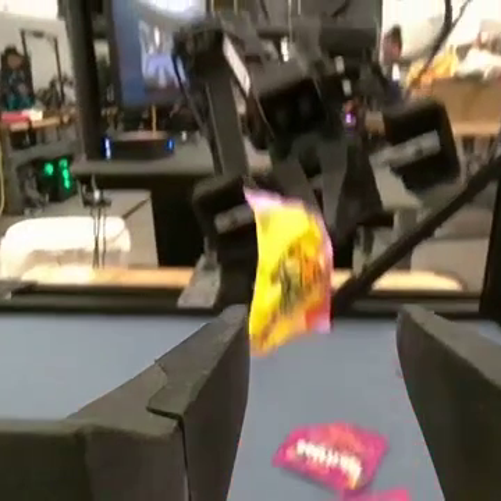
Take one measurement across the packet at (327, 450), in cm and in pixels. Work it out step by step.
True size ≈ 7.9 cm
Edges: (290, 435), (375, 470)
Apparent size = √((375 − 290)² + (470 − 435)²) = 92 px
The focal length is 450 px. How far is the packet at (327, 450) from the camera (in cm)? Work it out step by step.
Depth = focal length × true size ÷ apparent size = 450 × 7.9 ÷ 92 = 38.6 cm
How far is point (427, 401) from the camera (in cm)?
8.9
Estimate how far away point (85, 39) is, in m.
0.964
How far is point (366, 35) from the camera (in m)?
0.347
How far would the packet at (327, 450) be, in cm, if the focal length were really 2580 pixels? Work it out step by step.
Depth = focal length × true size ÷ apparent size = 2580 × 7.9 ÷ 92 = 221.5 cm
